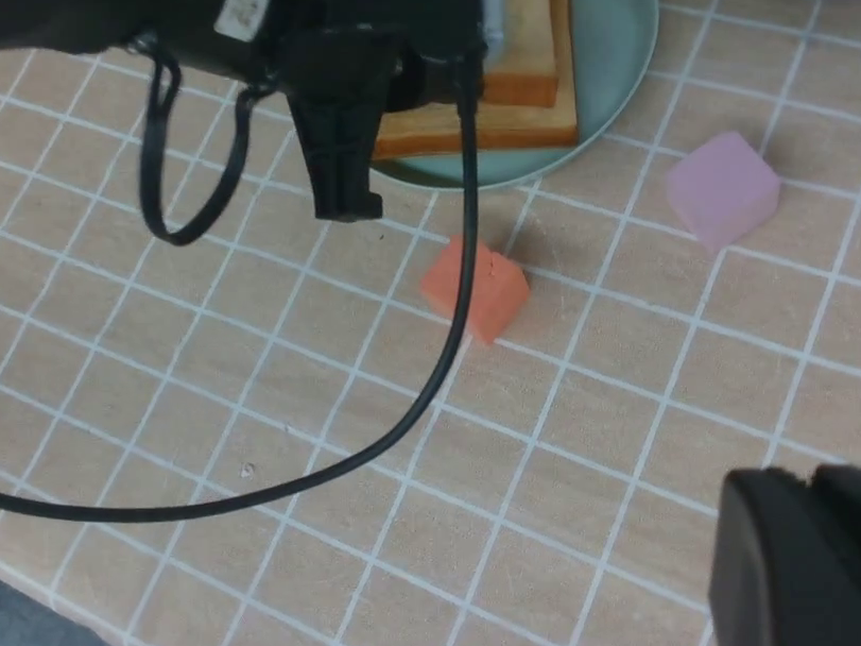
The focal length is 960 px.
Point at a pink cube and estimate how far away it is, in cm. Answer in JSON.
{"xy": [723, 184], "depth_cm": 42.5}
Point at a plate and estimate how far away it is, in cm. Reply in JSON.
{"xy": [615, 1], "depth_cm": 50.4}
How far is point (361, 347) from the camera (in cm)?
48.1
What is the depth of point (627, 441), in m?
0.432
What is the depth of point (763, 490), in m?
0.101
